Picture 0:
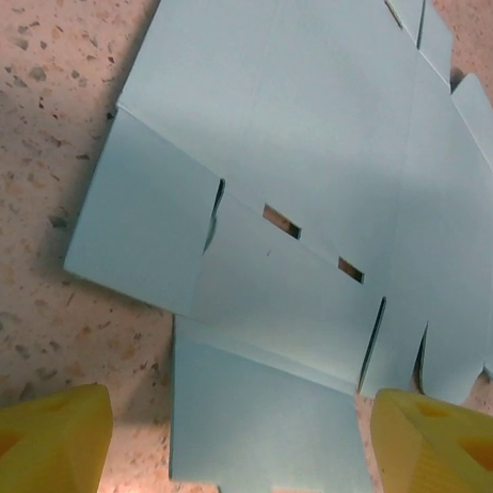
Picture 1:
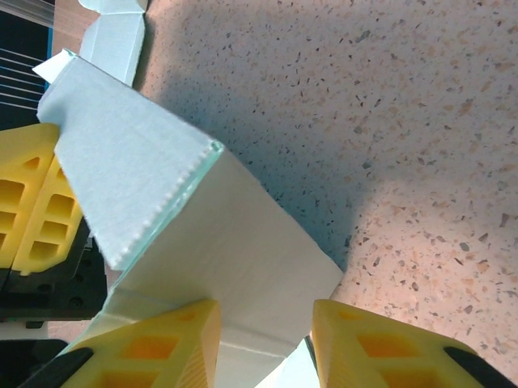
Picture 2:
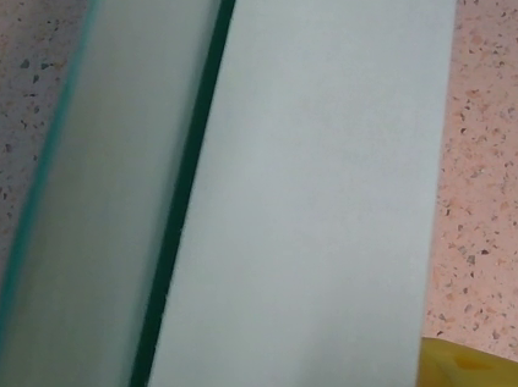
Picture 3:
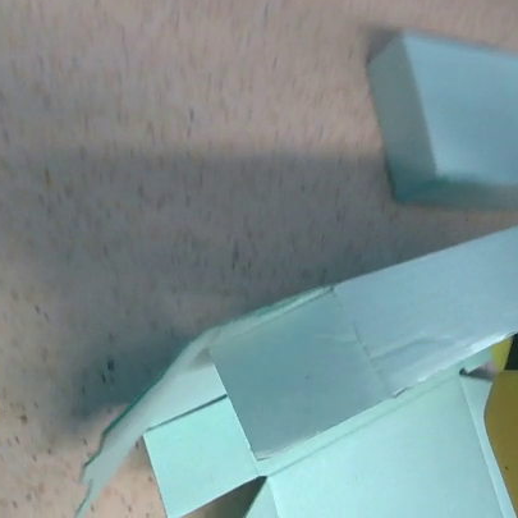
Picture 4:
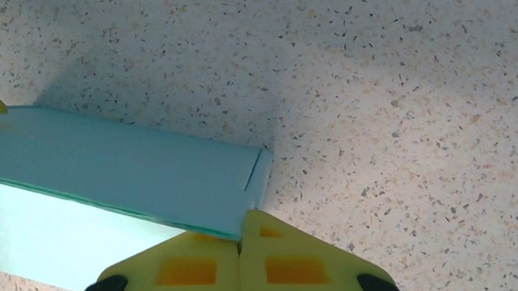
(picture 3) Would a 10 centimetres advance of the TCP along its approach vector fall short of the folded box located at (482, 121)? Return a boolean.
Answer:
True
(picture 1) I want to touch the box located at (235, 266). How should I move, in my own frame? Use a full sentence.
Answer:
The fingertips will meet the box located at (235, 266) after a gripper-frame move of 0.9 centimetres to the left, 1.2 centimetres up and 0.7 centimetres forward.
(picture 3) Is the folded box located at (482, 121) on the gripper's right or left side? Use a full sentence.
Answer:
In the photo, the folded box located at (482, 121) is found to the right of the gripper.
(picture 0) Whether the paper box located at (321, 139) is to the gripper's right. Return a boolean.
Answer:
True
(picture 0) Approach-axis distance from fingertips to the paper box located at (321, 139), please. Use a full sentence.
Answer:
The gripper's remaining advance to be level with the paper box located at (321, 139) is 10.6 centimetres.
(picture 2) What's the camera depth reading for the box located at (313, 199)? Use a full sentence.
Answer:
Seen from the camera, the box located at (313, 199) lies at a depth of 7.5 centimetres.
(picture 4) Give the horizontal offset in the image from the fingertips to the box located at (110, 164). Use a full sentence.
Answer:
To line the gripper up with the box located at (110, 164), it needs to move 4.2 centimetres to the left.
